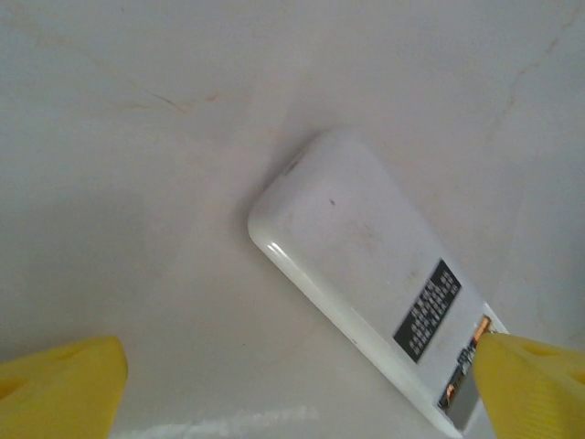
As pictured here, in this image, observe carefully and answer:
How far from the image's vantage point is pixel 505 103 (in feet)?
0.624

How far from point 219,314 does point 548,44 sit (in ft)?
0.795

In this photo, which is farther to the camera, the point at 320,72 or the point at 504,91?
the point at 504,91

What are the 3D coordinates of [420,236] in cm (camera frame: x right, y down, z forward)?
(4.6, 0.6, 13.1)

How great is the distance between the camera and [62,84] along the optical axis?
3.70 inches

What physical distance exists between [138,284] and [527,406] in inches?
3.90

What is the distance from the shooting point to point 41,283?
0.091 m

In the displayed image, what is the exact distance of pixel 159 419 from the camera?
0.342ft

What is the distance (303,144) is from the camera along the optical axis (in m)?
0.129

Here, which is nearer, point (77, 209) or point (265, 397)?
point (77, 209)

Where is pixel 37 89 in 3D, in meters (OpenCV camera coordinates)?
(-0.066, -0.033, 0.091)

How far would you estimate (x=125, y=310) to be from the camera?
10.0 cm

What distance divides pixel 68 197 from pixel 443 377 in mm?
142

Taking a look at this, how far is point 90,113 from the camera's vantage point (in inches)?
3.82

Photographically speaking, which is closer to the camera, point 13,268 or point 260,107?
point 13,268

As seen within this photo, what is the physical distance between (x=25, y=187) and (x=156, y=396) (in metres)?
0.067

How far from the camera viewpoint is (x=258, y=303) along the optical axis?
12.0 cm

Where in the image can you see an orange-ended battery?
[480,332]

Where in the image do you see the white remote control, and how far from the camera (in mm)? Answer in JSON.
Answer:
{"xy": [356, 247], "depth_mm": 117}
